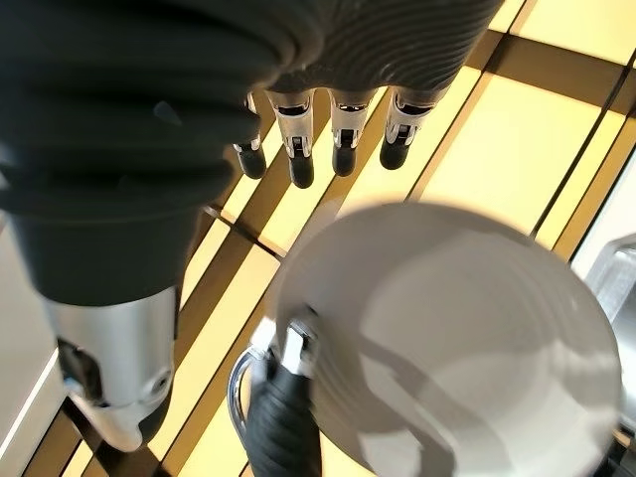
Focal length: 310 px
Prompt: Compare the depth of pixel (69, 91) and pixel (555, 416); which is closer to the camera?
Response: That would be pixel (69, 91).

Prompt: Compare the depth of pixel (223, 170) and pixel (572, 431); which is closer to the camera?
Response: That would be pixel (223, 170).

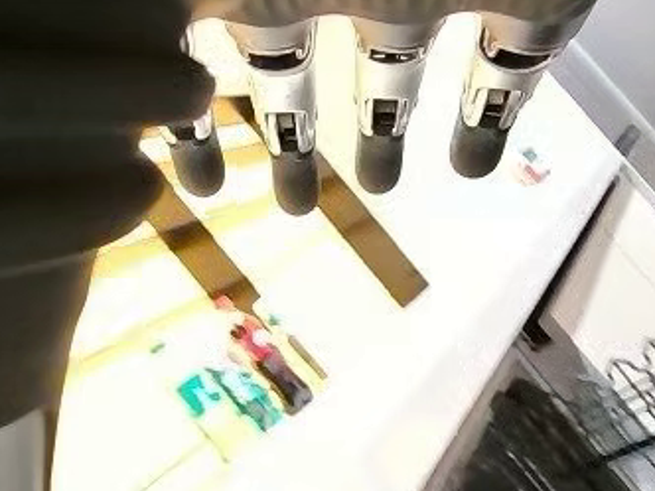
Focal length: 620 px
Prompt: Compare the depth of pixel (60, 18) and pixel (383, 166); which is closer to the camera?
Response: That would be pixel (60, 18).

Prompt: Compare the depth of pixel (600, 470) and pixel (287, 54); which is closer to the camera?
Response: That would be pixel (287, 54).

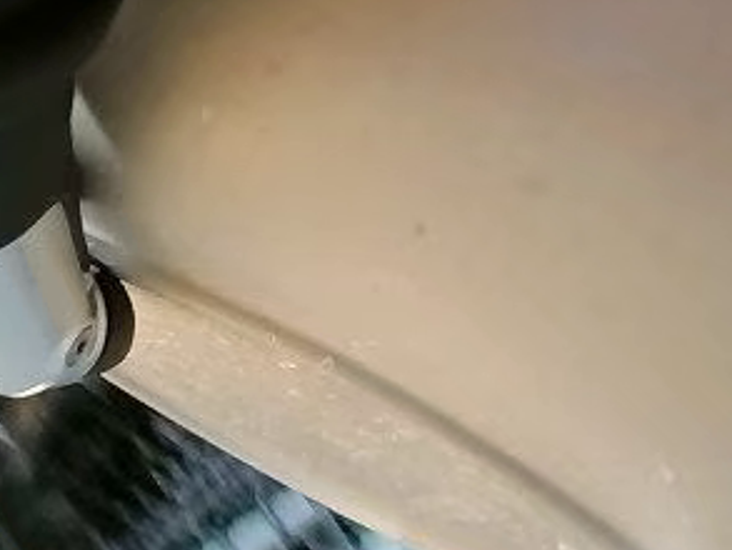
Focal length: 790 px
Prompt: Compare the depth of pixel (328, 398) and pixel (298, 358); which is closer to the camera?
Response: That would be pixel (298, 358).

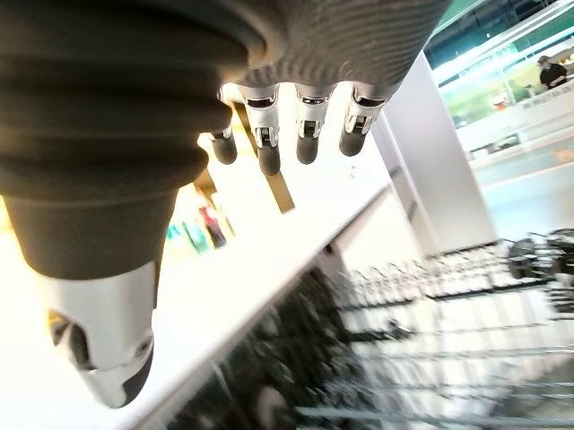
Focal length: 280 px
Prompt: Compare the depth of pixel (273, 162) and pixel (63, 279); which is closer to the camera?
Response: That would be pixel (63, 279).

